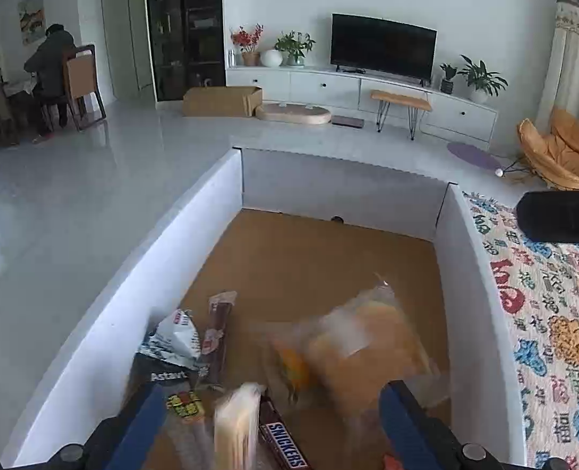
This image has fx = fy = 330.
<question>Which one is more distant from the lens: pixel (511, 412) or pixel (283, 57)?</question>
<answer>pixel (283, 57)</answer>
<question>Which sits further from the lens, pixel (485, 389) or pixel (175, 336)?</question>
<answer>pixel (175, 336)</answer>
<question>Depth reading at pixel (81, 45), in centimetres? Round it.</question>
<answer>283</answer>
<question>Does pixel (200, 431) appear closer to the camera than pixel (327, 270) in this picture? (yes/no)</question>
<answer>yes</answer>
